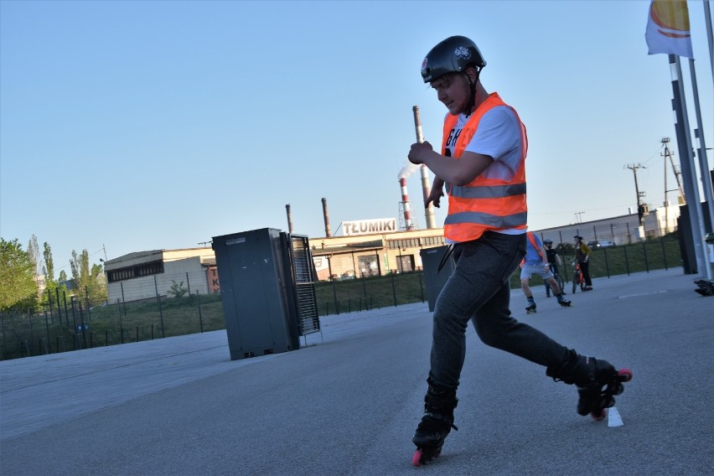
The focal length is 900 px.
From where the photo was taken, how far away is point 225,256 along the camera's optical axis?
15.8m

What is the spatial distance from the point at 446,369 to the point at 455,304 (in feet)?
0.97

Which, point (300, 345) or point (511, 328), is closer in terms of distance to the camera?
point (511, 328)

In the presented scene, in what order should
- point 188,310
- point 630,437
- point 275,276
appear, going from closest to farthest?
point 630,437 < point 275,276 < point 188,310

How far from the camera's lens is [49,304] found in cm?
3516

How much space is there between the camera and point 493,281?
409 centimetres

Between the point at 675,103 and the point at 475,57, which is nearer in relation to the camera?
the point at 475,57

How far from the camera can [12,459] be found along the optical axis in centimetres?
607

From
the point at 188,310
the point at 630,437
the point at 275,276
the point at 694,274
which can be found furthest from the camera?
the point at 188,310

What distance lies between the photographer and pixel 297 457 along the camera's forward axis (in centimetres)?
463

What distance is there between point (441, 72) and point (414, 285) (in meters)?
52.5

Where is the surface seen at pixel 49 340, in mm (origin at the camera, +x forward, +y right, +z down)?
(31109, -10650, 3550)

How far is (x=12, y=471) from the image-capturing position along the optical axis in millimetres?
5520

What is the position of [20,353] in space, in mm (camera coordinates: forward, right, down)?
(29641, -11086, 3797)

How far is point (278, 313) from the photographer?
15.6m

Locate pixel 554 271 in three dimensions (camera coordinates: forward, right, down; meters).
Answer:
(24.17, 5.30, 0.91)

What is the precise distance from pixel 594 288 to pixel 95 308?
78.1 feet

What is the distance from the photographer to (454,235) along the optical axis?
164 inches

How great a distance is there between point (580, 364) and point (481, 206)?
3.01 ft

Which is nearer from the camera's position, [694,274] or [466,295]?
[466,295]

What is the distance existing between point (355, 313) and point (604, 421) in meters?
35.6

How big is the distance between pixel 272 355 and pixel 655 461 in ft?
40.2

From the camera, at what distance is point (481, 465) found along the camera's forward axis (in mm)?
3807
